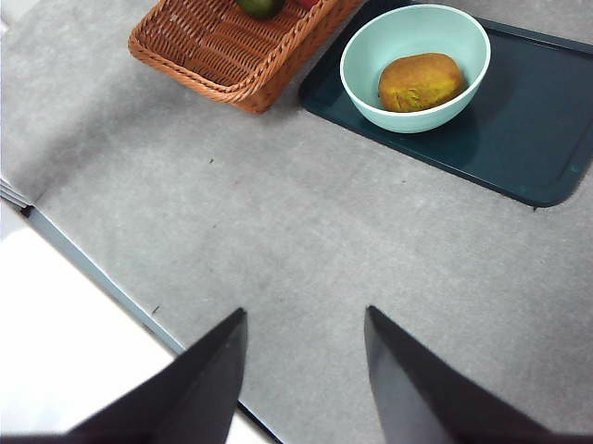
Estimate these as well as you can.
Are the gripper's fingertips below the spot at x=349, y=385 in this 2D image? No.
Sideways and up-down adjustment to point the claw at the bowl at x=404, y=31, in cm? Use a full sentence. The horizontal and vertical correction to target the bowl is 9 cm right and 9 cm up.
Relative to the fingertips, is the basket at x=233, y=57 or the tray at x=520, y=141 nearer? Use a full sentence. Among the basket and the tray at x=520, y=141, the end effector's fingertips are closer to the tray.
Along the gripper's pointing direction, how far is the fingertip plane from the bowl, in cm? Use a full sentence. The bowl lies ahead of the gripper tips, along the gripper axis, by 32 cm.
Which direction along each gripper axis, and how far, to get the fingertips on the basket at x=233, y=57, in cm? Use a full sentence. The hand-frame displacement from the fingertips to the basket at x=233, y=57 is 8 cm left, 7 cm up and 42 cm forward.
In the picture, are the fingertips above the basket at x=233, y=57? No.
